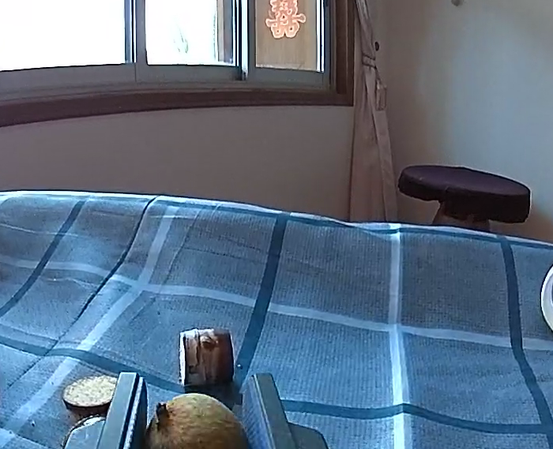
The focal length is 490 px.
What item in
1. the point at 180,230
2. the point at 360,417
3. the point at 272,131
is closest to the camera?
the point at 360,417

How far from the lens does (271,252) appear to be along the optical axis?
1.363 ft

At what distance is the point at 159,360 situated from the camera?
1.001ft

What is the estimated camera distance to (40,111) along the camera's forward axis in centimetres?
121.5

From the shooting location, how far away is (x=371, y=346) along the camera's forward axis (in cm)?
33.9

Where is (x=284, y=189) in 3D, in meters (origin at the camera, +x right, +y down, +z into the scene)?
(0.034, -0.152, 2.130)

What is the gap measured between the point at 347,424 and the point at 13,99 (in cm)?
126.6

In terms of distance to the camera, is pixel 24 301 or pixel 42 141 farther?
pixel 42 141

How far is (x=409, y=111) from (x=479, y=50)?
532mm

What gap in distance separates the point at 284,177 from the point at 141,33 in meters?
0.899

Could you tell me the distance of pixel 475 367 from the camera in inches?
12.60

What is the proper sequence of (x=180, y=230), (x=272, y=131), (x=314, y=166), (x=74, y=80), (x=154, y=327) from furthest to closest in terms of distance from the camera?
(x=314, y=166) > (x=272, y=131) > (x=74, y=80) > (x=180, y=230) > (x=154, y=327)

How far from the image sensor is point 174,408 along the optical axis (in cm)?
10.2

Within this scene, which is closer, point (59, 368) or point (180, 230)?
point (59, 368)

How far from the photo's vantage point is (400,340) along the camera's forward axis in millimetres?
342

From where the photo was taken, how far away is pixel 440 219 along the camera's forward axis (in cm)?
206.6

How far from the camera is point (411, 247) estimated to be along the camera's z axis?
0.408 m

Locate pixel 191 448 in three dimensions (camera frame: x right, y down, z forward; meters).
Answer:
(-0.017, 0.047, 0.094)

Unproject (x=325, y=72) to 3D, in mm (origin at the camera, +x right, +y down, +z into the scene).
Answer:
(255, -742, 2306)

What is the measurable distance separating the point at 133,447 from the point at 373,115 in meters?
2.423

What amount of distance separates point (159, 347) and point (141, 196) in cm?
20.2

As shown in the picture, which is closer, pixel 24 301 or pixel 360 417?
pixel 360 417

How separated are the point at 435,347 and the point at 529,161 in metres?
2.197
